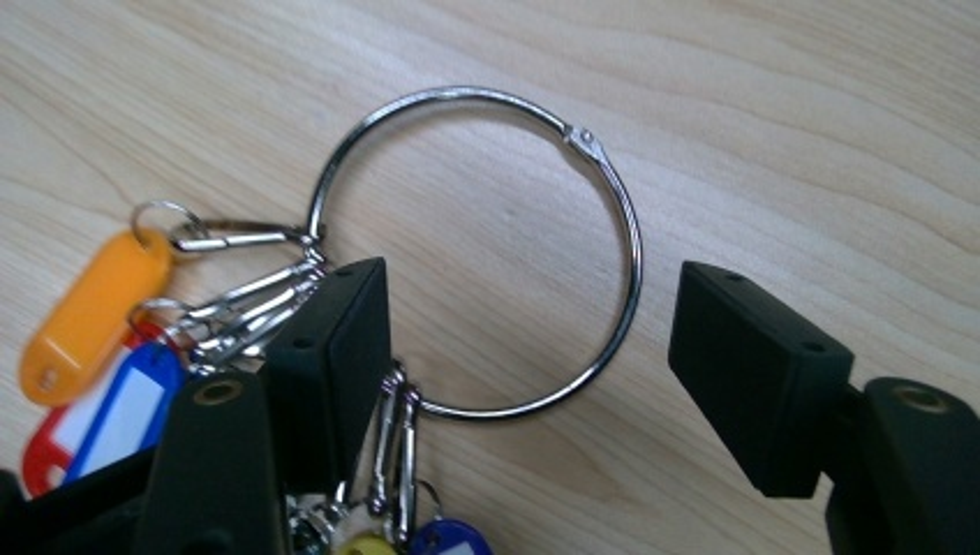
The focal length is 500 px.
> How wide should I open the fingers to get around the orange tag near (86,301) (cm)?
1.8cm.
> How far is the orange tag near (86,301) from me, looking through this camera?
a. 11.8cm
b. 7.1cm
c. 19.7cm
a
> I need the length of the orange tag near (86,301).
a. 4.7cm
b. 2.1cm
a
